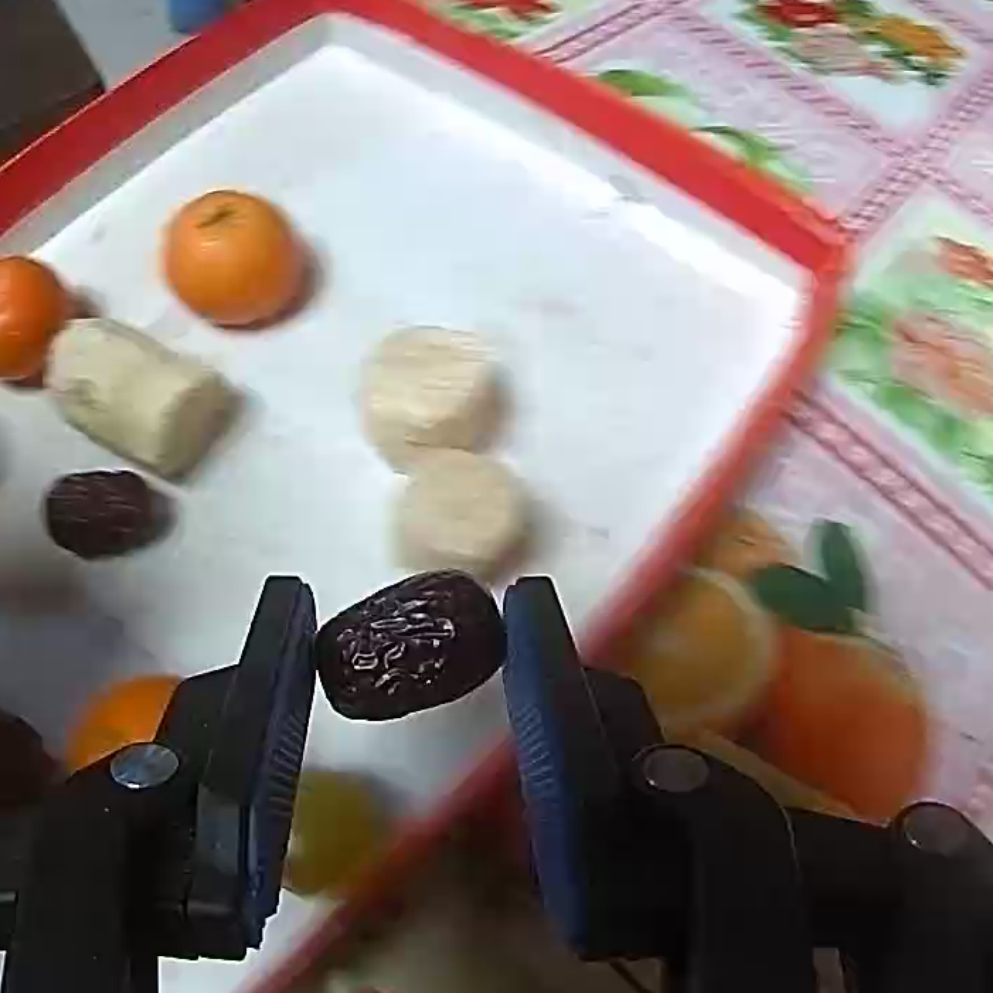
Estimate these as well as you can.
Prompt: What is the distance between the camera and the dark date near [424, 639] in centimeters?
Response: 11.4

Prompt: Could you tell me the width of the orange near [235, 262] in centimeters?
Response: 3.4

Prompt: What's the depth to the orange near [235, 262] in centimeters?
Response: 20.8

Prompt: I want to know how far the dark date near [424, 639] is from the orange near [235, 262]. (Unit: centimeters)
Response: 12.1

